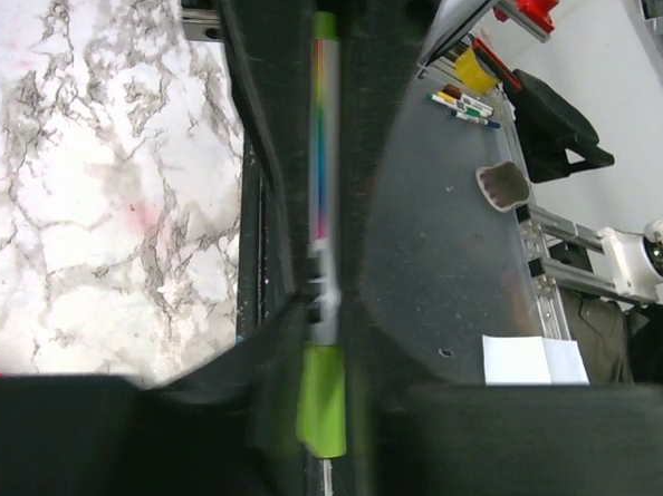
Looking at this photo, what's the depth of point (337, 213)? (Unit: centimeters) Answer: It's 12.4cm away.
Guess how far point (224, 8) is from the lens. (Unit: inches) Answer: Point (224, 8) sits about 3.6in away.
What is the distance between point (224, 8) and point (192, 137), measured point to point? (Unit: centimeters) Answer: Best guess: 41.7cm.
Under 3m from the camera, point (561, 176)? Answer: Yes.
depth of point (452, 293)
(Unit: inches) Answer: Depth: 24.6in.
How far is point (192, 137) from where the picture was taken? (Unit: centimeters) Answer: The depth is 48.2cm.
